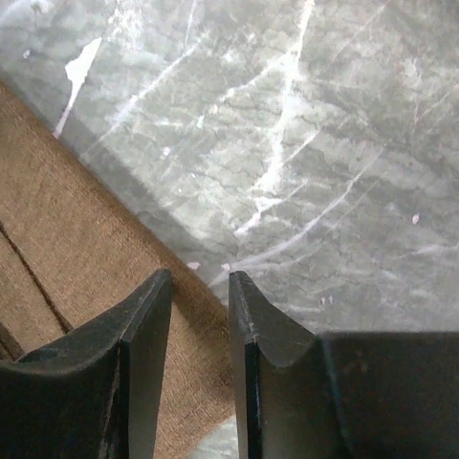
teleop check: sideways distance from claw to the brown napkin seen at (30, 239), in m? Leave out the unit. Positive means right.
Answer:
-0.073
How far is it, along the gripper's heading, from the fingertips to the brown napkin seen at (30, 239), in m? Leave out the unit.
Answer:
0.027
